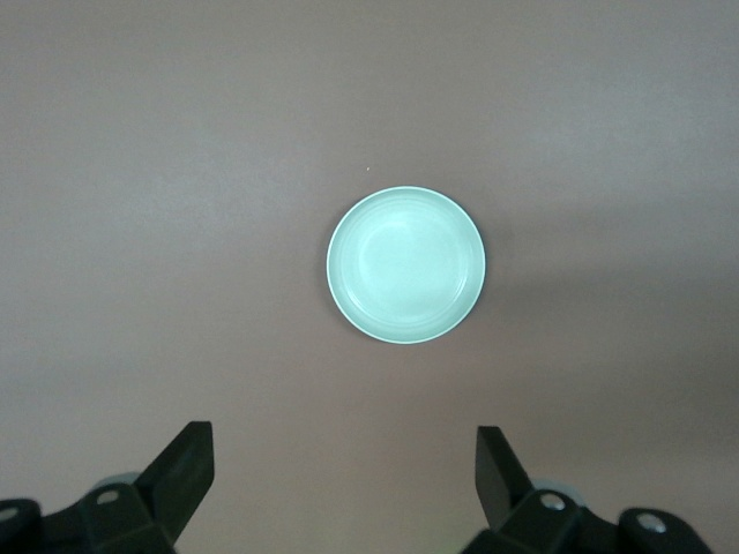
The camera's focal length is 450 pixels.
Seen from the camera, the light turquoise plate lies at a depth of 53 cm.
